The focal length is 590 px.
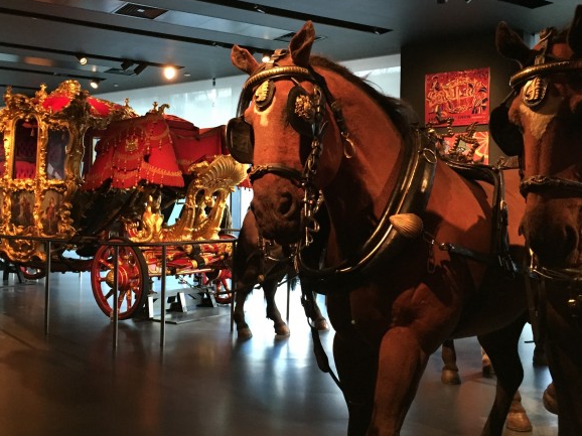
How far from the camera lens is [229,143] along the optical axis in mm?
1760

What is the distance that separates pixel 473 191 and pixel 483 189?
12 cm

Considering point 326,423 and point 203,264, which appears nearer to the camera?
point 326,423

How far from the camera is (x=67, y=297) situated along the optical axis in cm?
740

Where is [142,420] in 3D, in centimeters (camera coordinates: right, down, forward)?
(-82, 112, 329)

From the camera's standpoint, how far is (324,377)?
4168 millimetres

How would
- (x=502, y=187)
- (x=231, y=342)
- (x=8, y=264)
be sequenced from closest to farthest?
1. (x=502, y=187)
2. (x=231, y=342)
3. (x=8, y=264)

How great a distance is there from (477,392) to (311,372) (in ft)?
3.70

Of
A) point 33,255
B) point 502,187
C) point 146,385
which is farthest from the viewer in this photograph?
point 33,255

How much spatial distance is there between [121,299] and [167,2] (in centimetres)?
322

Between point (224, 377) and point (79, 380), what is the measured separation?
0.98 m

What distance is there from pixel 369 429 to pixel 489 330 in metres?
0.74

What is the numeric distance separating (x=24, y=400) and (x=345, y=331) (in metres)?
2.50

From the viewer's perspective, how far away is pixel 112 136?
19.8 feet

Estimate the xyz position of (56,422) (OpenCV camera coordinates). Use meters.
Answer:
(-1.28, 1.12, 3.24)

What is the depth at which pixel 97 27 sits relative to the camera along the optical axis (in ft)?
23.5

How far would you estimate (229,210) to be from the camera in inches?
291

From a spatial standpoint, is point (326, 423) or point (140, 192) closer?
point (326, 423)

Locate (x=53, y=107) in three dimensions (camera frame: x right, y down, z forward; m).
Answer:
(-2.43, -1.14, 5.92)

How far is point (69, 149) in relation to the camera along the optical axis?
5.95 m

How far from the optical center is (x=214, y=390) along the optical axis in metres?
3.85

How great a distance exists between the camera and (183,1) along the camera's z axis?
624cm

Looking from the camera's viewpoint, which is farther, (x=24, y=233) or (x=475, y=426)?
(x=24, y=233)
